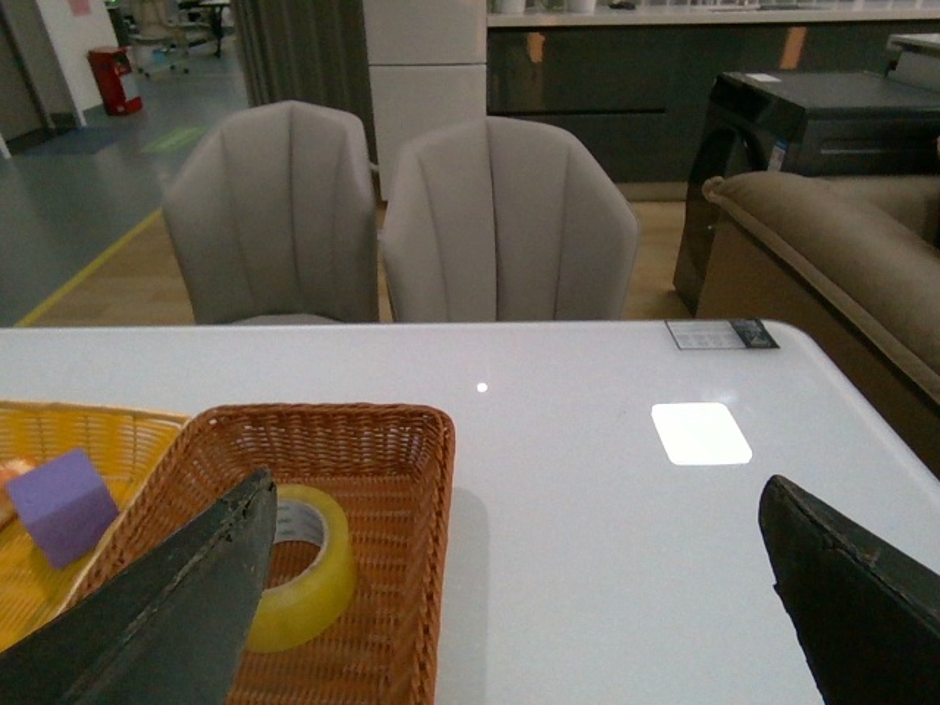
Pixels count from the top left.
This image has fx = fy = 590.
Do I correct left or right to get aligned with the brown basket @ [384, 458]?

Left

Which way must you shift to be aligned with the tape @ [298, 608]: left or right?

Left

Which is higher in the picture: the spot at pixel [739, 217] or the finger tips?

The spot at pixel [739, 217]

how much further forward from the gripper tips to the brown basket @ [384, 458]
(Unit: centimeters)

Approximately 33.7 centimeters

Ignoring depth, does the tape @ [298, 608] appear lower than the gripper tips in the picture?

Yes

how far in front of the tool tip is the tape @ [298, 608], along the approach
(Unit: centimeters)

Approximately 17.5 centimeters

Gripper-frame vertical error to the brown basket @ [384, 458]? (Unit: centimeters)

Down by 27.3 centimeters

